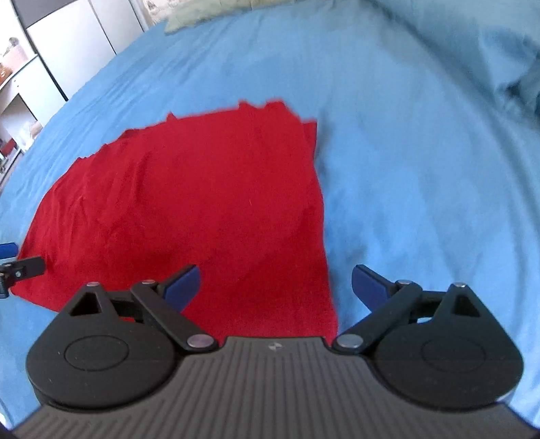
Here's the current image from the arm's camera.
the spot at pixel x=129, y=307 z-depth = 3 in
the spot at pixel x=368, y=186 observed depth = 8 in
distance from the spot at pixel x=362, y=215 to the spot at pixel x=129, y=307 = 7 in
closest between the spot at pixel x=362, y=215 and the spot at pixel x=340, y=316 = the spot at pixel x=340, y=316
